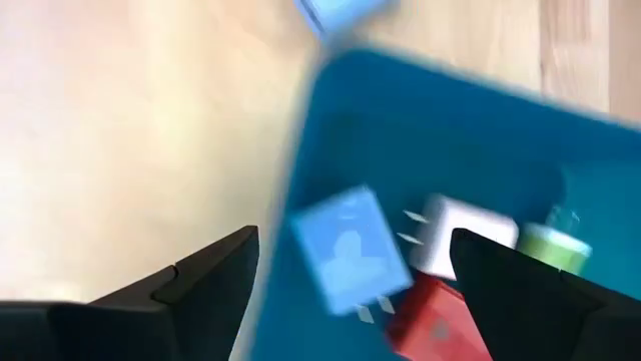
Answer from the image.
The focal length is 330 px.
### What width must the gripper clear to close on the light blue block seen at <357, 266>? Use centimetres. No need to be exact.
5

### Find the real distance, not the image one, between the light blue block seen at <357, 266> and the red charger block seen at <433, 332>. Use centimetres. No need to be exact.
6

